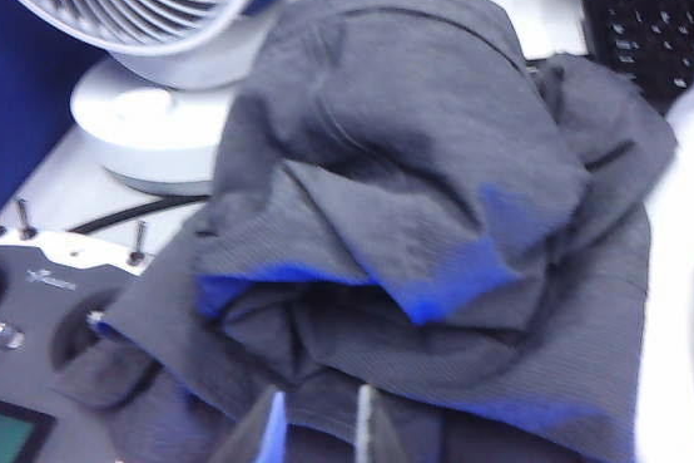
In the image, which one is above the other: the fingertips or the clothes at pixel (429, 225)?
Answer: the clothes at pixel (429, 225)
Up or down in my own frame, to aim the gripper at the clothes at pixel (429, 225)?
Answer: down
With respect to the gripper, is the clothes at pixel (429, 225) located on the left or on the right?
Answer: right
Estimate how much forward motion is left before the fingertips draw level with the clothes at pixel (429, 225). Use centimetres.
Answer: 9.6
